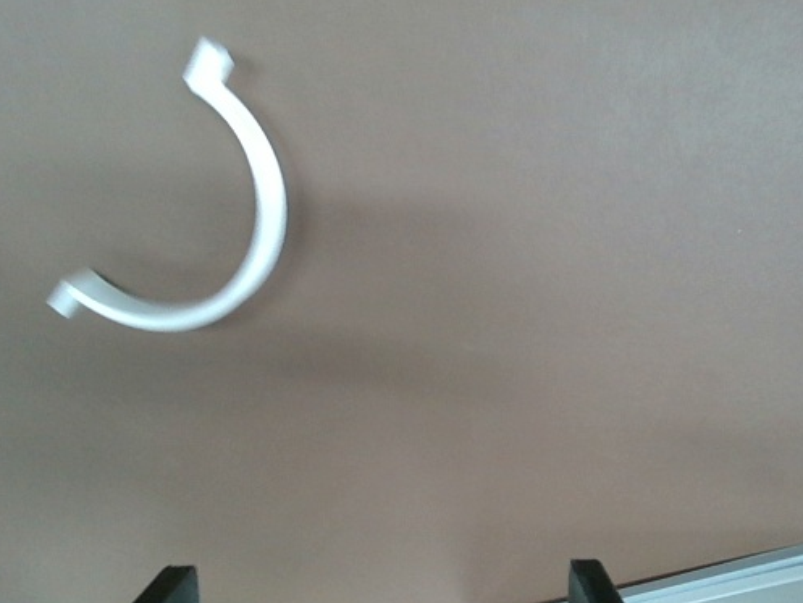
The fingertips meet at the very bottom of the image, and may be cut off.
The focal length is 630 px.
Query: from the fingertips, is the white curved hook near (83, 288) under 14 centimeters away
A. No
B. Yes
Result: A. No
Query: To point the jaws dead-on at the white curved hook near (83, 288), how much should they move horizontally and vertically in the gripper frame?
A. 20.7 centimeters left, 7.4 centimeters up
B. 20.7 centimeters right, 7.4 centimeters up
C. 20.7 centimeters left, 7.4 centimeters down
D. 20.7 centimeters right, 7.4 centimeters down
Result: A. 20.7 centimeters left, 7.4 centimeters up
